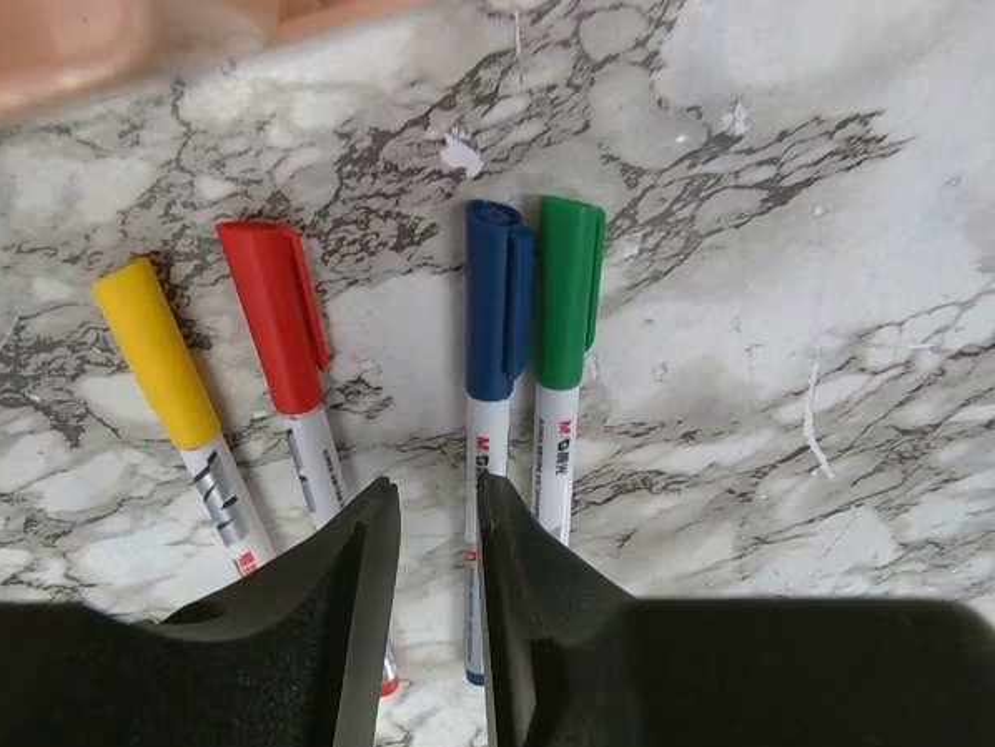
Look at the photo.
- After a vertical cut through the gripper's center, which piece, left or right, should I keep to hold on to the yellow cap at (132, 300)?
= left
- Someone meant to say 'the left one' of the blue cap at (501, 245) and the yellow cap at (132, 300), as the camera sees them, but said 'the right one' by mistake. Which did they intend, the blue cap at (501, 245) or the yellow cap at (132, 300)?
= the yellow cap
